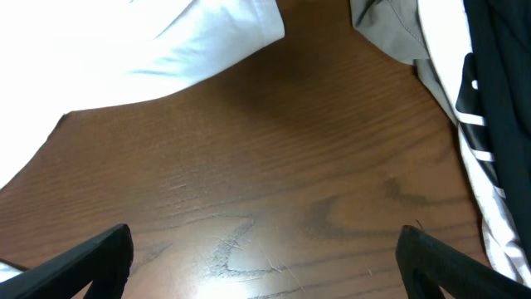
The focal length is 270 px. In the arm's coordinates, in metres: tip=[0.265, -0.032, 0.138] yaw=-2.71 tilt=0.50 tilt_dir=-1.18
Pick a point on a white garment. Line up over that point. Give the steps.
White garment: at (100, 53)
Spot straight below the gripper: (259, 198)
Gap right in the picture ≈ -0.147 m
Gap up in the picture ≈ 0.132 m
Picture right, in the arm's axes = (cos(yaw), sin(yaw)) = (cos(-2.71), sin(-2.71)) = (-0.908, -0.418)
Picture up, in the arm's axes = (-sin(yaw), cos(yaw)) = (0.418, -0.908)
Move = gap right × picture right + gap up × picture up = -0.147 × (-0.908, -0.418) + 0.132 × (0.418, -0.908) = (0.189, -0.058) m
Goal = tip + move = (0.265, -0.032) + (0.189, -0.058) = (0.454, -0.090) m
Distance to move = √(0.189² + (-0.058)²) = 0.198 m
Already lined up (within 0.02 m)? 0.198 ≥ 0.02, so no
